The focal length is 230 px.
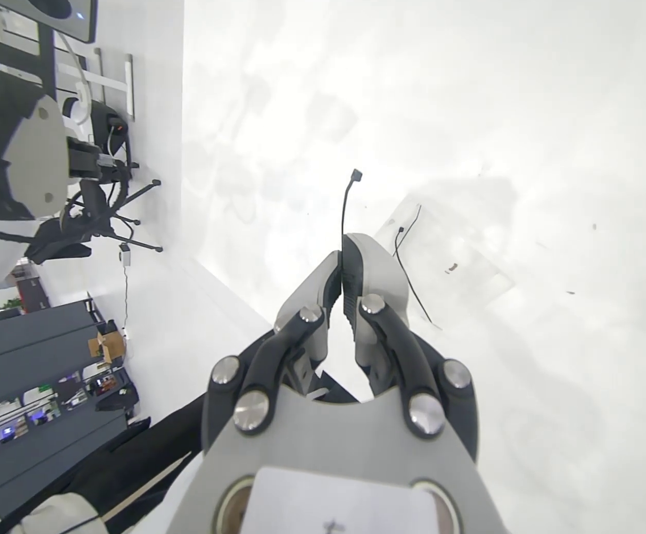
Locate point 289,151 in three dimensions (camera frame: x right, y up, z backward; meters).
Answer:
(-0.039, 0.140, -0.269)

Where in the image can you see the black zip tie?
(345, 204)

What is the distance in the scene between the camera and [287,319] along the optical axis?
9.0 cm

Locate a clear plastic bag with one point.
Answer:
(456, 251)

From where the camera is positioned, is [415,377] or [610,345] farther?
[610,345]

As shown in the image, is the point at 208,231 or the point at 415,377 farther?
the point at 208,231

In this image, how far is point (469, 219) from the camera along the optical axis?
17.3 cm

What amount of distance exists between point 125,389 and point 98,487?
4469mm

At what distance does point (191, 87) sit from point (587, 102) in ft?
1.58

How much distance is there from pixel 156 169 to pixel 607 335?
269.7cm

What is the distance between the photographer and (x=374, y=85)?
7.57 inches

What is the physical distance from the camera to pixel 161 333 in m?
2.93

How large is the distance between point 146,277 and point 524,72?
345.9 cm

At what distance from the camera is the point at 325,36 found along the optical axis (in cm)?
21.0

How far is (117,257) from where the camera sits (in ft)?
10.68

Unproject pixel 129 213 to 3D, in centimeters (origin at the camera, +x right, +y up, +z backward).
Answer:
(-207.7, 59.6, -262.4)

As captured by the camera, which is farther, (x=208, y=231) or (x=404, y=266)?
(x=208, y=231)

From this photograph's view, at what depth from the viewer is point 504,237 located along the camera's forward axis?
6.39 inches

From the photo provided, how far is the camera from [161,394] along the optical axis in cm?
329.9
